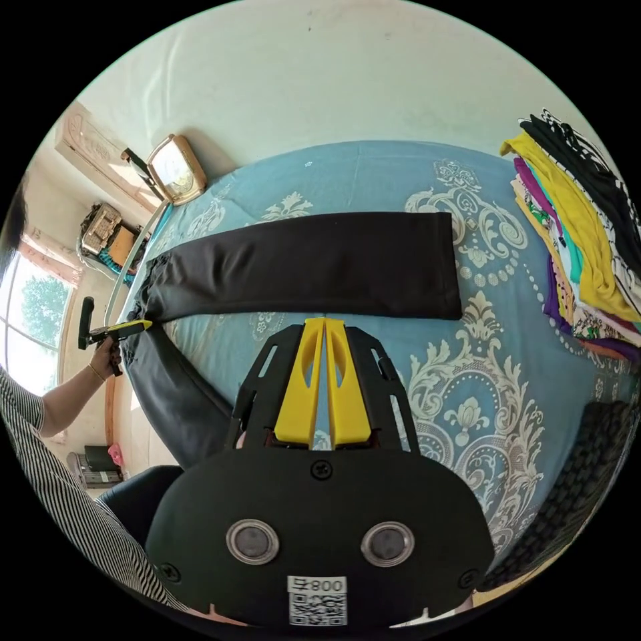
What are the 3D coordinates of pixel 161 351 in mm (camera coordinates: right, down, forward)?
(-494, 80, 447)

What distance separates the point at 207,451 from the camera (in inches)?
12.27

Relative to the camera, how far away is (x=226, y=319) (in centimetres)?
40.8

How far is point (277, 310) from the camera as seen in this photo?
358 mm

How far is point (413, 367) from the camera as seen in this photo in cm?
25.3

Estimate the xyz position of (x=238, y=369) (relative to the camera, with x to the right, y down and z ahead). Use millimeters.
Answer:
(-172, 90, 356)

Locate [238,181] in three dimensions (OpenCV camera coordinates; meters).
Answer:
(-0.373, -0.641, 0.637)

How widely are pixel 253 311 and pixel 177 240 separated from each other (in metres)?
0.743

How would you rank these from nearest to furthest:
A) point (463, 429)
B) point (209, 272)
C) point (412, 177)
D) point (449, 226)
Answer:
point (463, 429), point (449, 226), point (412, 177), point (209, 272)

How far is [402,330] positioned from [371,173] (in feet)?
1.408

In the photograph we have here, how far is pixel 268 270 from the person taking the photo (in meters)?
0.397

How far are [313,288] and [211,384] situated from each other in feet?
1.027

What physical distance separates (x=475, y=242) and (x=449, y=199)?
130 mm

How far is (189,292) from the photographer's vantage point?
491 mm

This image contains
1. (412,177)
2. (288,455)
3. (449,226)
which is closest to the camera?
(288,455)

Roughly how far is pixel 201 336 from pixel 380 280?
0.440 metres

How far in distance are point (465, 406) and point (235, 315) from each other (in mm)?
469

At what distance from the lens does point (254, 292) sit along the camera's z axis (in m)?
0.390

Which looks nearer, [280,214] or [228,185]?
[280,214]

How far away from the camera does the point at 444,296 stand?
252mm

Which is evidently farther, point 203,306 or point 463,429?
point 203,306

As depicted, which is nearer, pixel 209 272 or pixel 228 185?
pixel 209 272

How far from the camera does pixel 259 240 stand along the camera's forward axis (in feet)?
1.438
